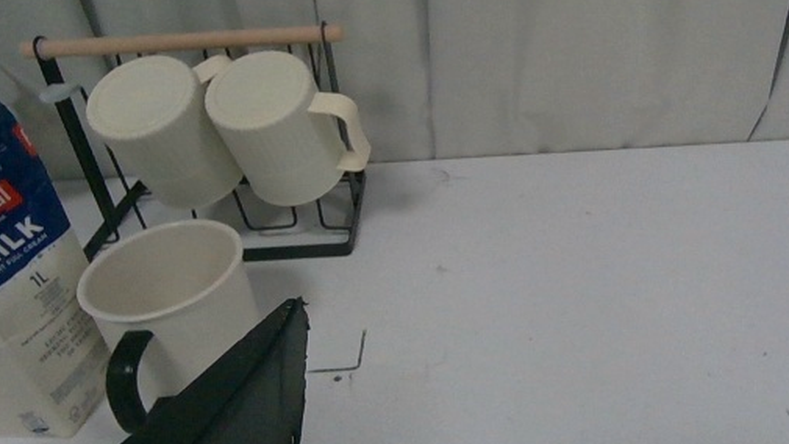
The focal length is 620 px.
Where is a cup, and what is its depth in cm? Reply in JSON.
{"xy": [278, 130], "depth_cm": 42.1}
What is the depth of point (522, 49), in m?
0.571
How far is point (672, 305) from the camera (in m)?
0.465
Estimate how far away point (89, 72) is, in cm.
51.8
